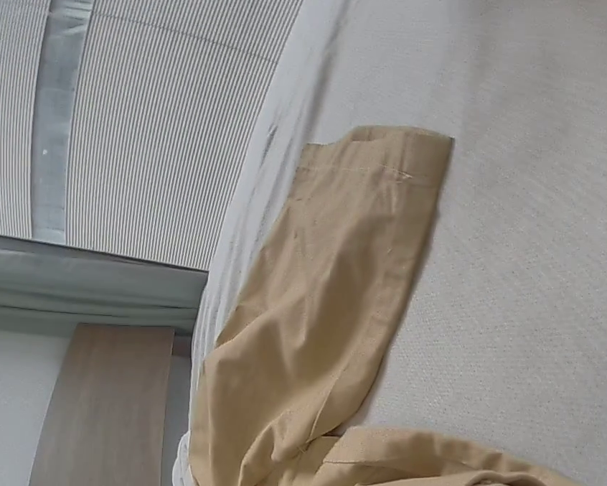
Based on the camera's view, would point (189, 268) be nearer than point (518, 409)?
No

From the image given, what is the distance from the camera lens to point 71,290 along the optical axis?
1263 millimetres

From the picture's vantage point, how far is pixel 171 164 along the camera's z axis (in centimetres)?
125.7

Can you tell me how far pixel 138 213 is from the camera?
1326 mm

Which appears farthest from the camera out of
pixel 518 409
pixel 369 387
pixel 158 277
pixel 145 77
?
pixel 158 277

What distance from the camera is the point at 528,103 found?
0.116m

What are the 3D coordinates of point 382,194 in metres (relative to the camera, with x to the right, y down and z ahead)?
(0.037, -0.024, 0.179)

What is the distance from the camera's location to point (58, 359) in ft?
4.240

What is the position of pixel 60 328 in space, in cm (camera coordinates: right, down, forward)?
(-97.1, 28.6, 134.6)

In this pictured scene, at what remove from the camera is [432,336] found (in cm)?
13.9

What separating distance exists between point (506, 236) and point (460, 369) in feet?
0.163

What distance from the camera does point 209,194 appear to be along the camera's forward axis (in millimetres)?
1315

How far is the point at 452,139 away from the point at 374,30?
0.194 metres

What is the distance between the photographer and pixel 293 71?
66.5 centimetres

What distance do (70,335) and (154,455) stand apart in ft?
2.168

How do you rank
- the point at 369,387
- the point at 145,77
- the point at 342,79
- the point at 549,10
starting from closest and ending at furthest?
the point at 549,10 < the point at 369,387 < the point at 342,79 < the point at 145,77

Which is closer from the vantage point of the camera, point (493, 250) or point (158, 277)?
point (493, 250)

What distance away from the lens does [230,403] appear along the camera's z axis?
0.849 feet

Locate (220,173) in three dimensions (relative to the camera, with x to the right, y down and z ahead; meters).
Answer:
(-0.279, -0.237, 1.283)

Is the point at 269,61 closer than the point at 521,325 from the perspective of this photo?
No

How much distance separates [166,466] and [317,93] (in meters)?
1.136

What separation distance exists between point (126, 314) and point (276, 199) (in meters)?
1.144

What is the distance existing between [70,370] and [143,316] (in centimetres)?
33.4
